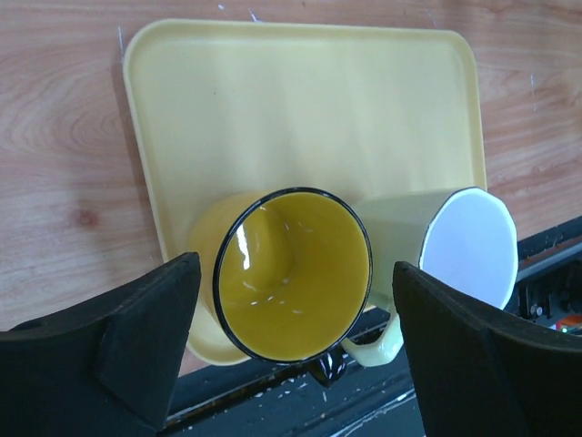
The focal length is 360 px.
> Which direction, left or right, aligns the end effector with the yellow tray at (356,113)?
Right.
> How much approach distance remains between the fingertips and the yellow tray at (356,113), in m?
Around 0.171 metres.
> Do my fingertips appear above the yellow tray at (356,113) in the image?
No.
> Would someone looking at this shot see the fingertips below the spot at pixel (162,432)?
No.
